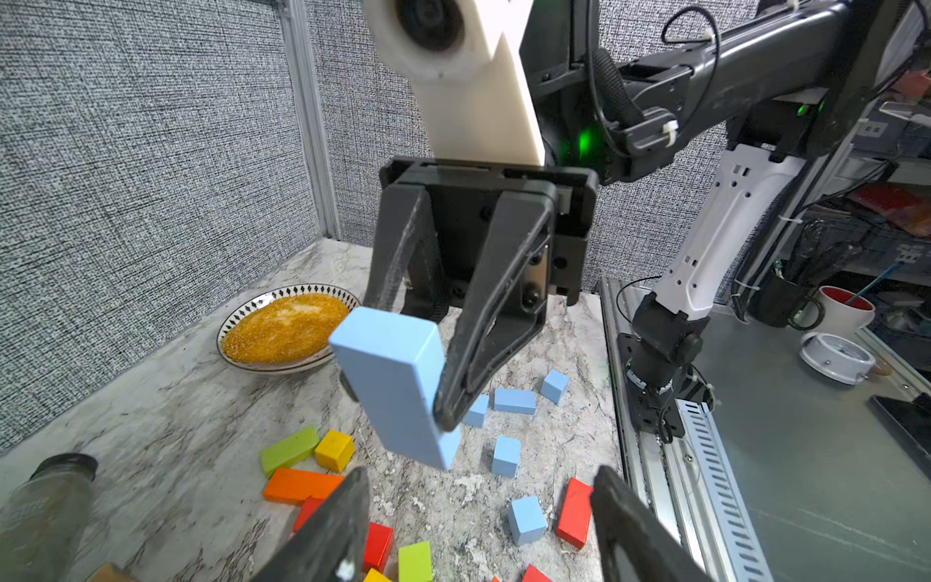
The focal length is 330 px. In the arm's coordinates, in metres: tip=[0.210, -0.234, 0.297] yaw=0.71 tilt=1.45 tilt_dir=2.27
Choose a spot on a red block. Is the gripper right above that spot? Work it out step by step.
Red block: at (379, 542)
Spot straight below the gripper: below the picture
Offset right in the picture ≈ -0.068 m
Offset up in the picture ≈ 0.080 m
Picture right, in the arm's axes = (cos(yaw), sin(yaw)) = (cos(0.71), sin(0.71)) = (0.758, 0.652)
Picture up, in the arm's axes = (-sin(yaw), cos(yaw)) = (-0.652, 0.758)
Move = offset right · picture right + offset up · picture up = -0.068 · (0.758, 0.652) + 0.080 · (-0.652, 0.758) = (-0.104, 0.016) m
Goal = tip + move = (0.210, -0.234) + (-0.104, 0.016) = (0.106, -0.218) m
Distance to move = √((-0.104)² + 0.016²) = 0.105 m
Lined up (within 0.02 m)? 0.105 ≥ 0.02, so no
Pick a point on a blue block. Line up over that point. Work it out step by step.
Blue block: at (386, 346)
Spot straight below the gripper: below the picture
Offset right in the picture ≈ -0.029 m
Offset up in the picture ≈ 0.024 m
Picture right, in the arm's axes = (cos(yaw), sin(yaw)) = (cos(0.71), sin(0.71)) = (0.758, 0.652)
Picture up, in the arm's axes = (-sin(yaw), cos(yaw)) = (-0.652, 0.758)
Move = offset right · picture right + offset up · picture up = -0.029 · (0.758, 0.652) + 0.024 · (-0.652, 0.758) = (-0.038, -0.001) m
Goal = tip + move = (0.210, -0.234) + (-0.038, -0.001) = (0.172, -0.235) m
Distance to move = √((-0.038)² + (-0.001)²) = 0.038 m
Lined up to begin with (within 0.02 m)? 0.038 ≥ 0.02, so no
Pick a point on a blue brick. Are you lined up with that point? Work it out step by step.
Blue brick: at (512, 401)
Spot straight below the gripper: below the picture
Offset right in the picture ≈ 0.075 m
Offset up in the picture ≈ 0.252 m
Picture right, in the arm's axes = (cos(yaw), sin(yaw)) = (cos(0.71), sin(0.71)) = (0.758, 0.652)
Picture up, in the arm's axes = (-sin(yaw), cos(yaw)) = (-0.652, 0.758)
Move = offset right · picture right + offset up · picture up = 0.075 · (0.758, 0.652) + 0.252 · (-0.652, 0.758) = (-0.107, 0.240) m
Goal = tip + move = (0.210, -0.234) + (-0.107, 0.240) = (0.103, 0.006) m
Distance to move = √((-0.107)² + 0.240²) = 0.263 m
Lined up (within 0.02 m)? 0.263 ≥ 0.02, so no
